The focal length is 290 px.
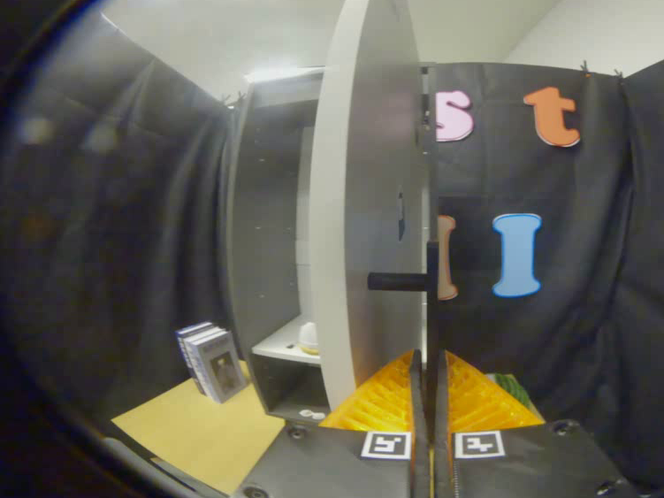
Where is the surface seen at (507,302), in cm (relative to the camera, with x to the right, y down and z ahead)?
(57.7, 22.1, 83.6)

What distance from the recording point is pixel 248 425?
0.67 m

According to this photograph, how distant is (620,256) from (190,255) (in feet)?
5.22

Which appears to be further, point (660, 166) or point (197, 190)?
point (197, 190)

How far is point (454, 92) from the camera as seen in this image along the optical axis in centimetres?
83.5

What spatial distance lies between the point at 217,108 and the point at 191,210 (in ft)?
1.74

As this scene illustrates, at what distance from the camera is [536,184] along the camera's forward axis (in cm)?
74.7

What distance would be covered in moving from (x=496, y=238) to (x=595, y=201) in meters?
0.39

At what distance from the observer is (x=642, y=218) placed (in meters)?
0.52

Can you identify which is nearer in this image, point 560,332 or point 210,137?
point 560,332

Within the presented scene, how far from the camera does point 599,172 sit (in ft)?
2.04

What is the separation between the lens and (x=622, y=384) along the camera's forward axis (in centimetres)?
52.5

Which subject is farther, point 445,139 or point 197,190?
point 197,190

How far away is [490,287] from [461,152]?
54.0cm

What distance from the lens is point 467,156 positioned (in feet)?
2.76

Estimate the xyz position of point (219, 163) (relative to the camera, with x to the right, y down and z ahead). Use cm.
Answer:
(-51.6, -40.0, 115.0)

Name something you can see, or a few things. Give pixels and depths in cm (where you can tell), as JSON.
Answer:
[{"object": "white shelf", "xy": [284, 344], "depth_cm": 59.7}, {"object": "tan floor", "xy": [200, 432]}, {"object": "black handle", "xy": [399, 282]}, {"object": "open shoe cabinet", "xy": [265, 209], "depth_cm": 66.2}, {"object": "white cabinet door", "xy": [362, 200]}]

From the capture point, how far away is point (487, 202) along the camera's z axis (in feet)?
2.72
